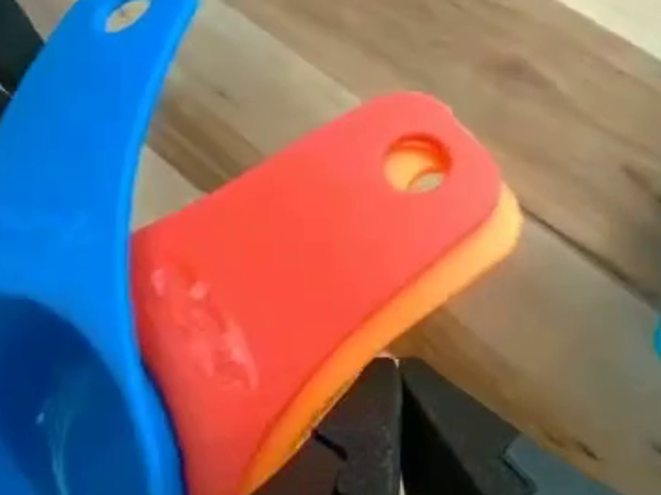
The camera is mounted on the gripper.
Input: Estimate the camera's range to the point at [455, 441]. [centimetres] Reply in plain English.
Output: That's 7.0 cm.
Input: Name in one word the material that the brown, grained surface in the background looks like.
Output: Wood
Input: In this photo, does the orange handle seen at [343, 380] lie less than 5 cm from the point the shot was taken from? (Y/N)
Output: N
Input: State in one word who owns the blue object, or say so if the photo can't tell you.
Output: Unknown
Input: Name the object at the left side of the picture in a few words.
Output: A blue measuring cup
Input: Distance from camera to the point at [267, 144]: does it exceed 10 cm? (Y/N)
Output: Y
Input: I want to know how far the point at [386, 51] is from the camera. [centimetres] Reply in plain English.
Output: It's 15.1 cm away.
